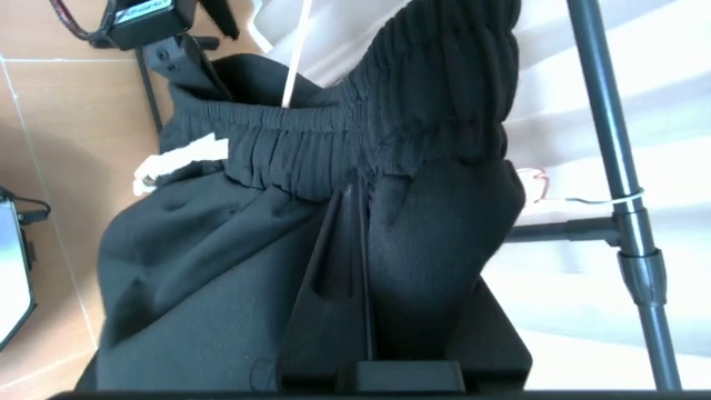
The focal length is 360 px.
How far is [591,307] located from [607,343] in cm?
8.4

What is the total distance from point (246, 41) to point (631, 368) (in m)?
1.533

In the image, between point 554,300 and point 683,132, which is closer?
point 683,132

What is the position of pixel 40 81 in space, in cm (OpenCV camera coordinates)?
(-88.5, -33.5, 97.9)

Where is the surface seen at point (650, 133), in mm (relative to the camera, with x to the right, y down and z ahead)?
(488, -110, 576)

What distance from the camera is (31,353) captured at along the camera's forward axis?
2.971 feet

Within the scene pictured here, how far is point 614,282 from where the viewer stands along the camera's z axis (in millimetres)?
700

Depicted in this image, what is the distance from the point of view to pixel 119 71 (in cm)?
111.9

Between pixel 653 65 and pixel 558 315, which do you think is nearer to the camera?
pixel 653 65

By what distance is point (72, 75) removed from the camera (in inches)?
40.84

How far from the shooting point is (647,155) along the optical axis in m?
0.588

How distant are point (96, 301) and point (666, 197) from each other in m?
1.366

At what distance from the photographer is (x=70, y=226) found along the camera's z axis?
990 mm

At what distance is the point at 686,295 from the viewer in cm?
60.1

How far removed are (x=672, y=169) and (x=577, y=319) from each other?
383 millimetres

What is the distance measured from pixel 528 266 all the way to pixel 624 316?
0.671 ft

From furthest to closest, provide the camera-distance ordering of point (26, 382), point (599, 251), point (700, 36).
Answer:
1. point (26, 382)
2. point (599, 251)
3. point (700, 36)

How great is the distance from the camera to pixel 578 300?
76.9 centimetres

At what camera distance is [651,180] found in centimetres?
59.2

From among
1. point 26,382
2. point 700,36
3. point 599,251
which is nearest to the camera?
point 700,36

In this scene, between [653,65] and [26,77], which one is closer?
[653,65]

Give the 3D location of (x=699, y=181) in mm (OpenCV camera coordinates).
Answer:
(542, -29, 548)

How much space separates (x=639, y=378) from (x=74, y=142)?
1.531m
